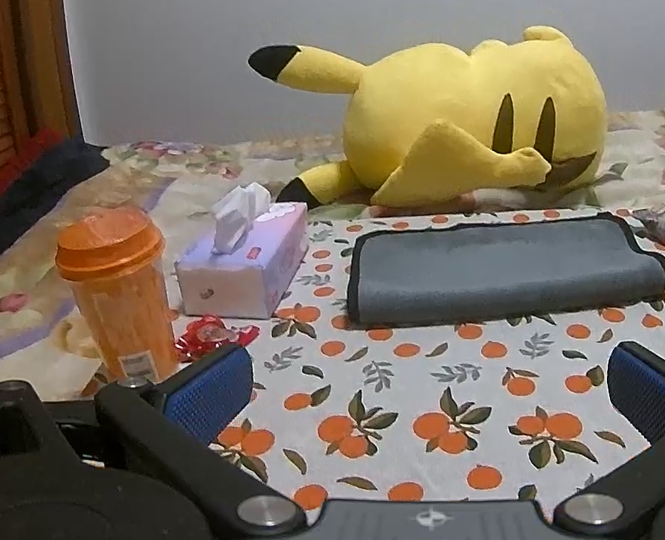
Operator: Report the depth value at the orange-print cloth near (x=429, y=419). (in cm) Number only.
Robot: 37.4
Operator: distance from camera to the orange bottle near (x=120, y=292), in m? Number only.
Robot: 0.365
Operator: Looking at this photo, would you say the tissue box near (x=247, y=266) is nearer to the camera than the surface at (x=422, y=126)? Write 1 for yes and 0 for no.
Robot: 1
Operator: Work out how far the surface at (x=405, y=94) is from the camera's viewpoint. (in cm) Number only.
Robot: 72.3
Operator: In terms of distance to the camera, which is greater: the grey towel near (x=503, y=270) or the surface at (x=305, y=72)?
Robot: surface at (x=305, y=72)
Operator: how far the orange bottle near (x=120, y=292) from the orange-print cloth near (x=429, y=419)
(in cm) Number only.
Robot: 23.0
